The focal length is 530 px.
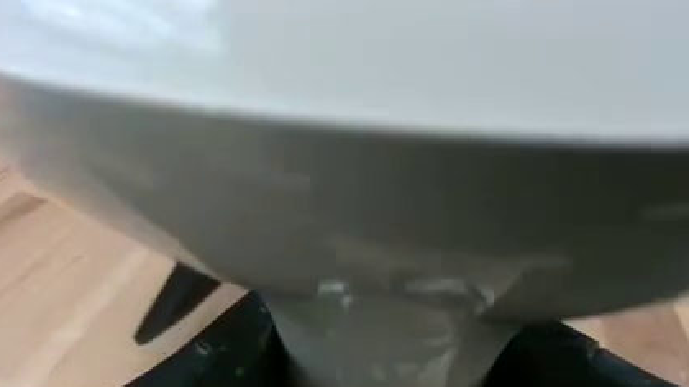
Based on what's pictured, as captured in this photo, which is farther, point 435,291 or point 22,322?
point 22,322

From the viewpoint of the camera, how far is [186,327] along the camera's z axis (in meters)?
0.206

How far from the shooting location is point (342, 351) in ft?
0.221

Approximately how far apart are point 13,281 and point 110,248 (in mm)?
42

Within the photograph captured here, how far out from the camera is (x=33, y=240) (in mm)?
226

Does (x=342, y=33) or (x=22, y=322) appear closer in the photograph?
(x=342, y=33)

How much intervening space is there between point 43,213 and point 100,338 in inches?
3.43

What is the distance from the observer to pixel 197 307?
214 millimetres

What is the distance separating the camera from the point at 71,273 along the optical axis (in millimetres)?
215

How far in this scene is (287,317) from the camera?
0.067m

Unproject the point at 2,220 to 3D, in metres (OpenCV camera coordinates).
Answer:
(-0.156, 0.012, 0.232)

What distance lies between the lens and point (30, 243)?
224 mm

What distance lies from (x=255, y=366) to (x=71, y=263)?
7.32 inches

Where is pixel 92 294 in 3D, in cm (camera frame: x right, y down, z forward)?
(-10.2, 4.1, 20.8)

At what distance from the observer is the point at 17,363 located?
0.567ft

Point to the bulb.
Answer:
[327, 72]
